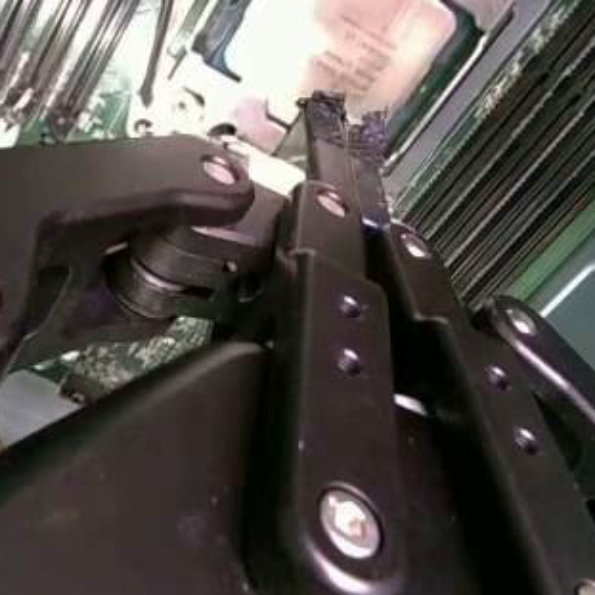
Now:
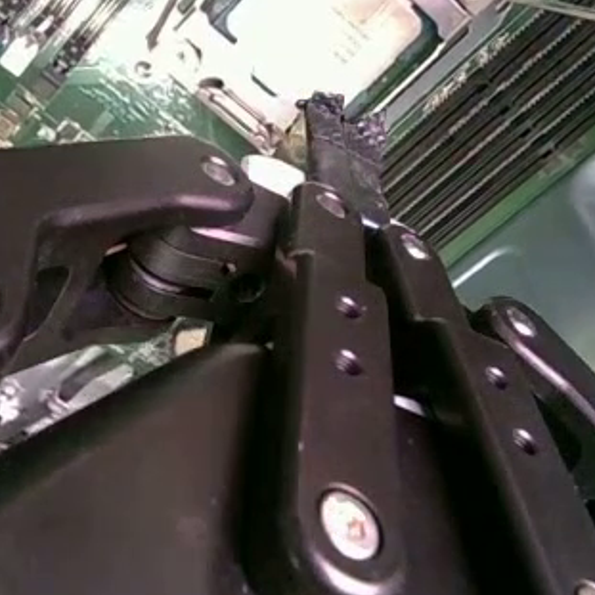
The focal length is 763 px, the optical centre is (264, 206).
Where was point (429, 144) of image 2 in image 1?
[491, 153]
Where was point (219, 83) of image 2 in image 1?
[230, 129]
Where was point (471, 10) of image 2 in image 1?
out of view
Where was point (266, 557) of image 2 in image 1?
on the gripper
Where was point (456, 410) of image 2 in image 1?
on the gripper
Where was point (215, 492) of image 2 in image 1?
on the gripper
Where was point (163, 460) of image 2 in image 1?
on the gripper
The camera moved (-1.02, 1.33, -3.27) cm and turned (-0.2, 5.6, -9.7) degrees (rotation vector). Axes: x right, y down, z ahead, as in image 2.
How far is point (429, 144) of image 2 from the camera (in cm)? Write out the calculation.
In image 1: (491, 153)
Lens distortion: small
Without the rotation = (491, 153) rotated by (0.2, -5.6, 9.7) degrees = (418, 184)
Shift in y = 184 - 144 = 40 px
Pixels from centre = 184 - 206 = -22 px
Depth = (focal length · move down - pixels from centre · move ahead) / shift = (763 · 1.33 - (-22) · (-3.27)) / 40 = (1014.79 - 71.94) / 40 = 942.85 / 40 = 23.6 cm
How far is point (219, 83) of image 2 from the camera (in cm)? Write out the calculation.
In image 1: (230, 129)
Lens distortion: small
Without the rotation = (230, 129) rotated by (0.2, -5.6, 9.7) degrees = (169, 115)
Shift in x = 169 - 219 = -50 px
Pixels from centre = 169 - 264 = -95 px
Depth = (focal length · move right - pixels from centre · move ahead) / shift = (763 · (-1.02) - (-95) · (-3.27)) / (-50) = (-778.26 - 310.65) / (-50) = -1088.91 / (-50) = 21.8 cm
